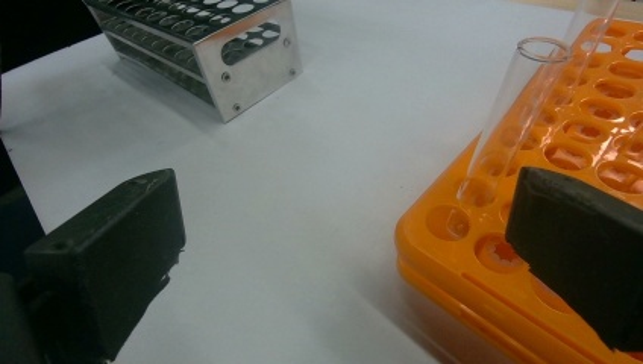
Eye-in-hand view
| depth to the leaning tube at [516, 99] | 0.110 m |
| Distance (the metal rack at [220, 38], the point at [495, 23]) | 0.288 m |
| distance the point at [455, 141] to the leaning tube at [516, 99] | 0.135 m |
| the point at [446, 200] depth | 0.149 m |
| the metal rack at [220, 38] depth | 0.256 m |
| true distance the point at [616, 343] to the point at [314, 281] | 0.138 m |
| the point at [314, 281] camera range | 0.184 m |
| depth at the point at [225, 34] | 0.257 m |
